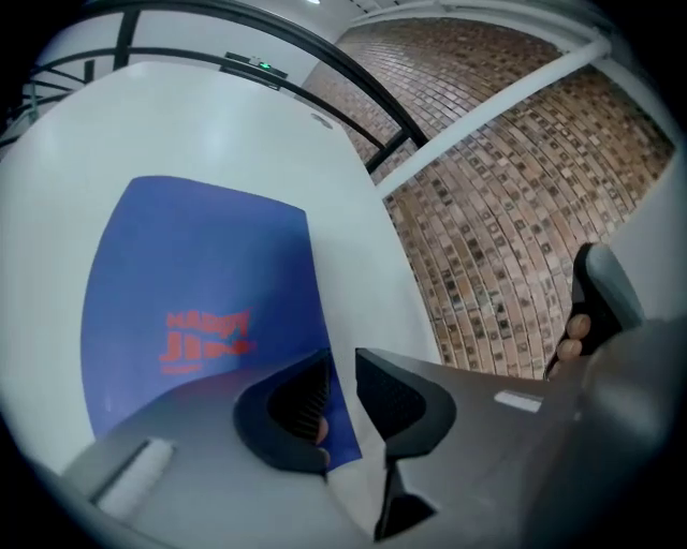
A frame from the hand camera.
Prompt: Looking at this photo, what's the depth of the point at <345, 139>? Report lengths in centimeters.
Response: Somewhere near 34.1 cm.

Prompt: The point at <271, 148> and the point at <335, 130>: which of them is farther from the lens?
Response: Probably the point at <335, 130>.

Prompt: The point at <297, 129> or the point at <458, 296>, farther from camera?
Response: The more distant is the point at <458, 296>.

